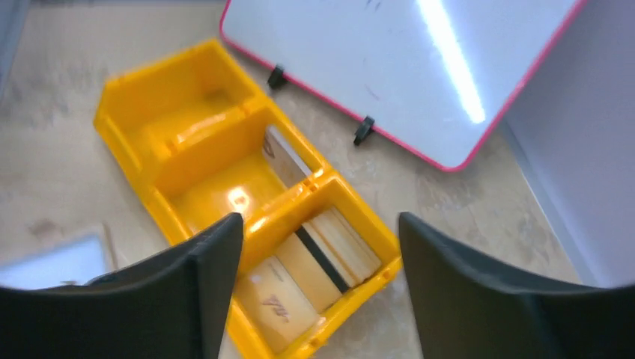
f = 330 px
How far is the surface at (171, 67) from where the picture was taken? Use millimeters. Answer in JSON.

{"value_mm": 404}

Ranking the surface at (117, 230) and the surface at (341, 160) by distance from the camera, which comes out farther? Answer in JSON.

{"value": "surface at (341, 160)"}

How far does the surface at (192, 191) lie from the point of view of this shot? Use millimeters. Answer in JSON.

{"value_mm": 396}

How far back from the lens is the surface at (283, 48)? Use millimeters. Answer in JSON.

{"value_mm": 467}

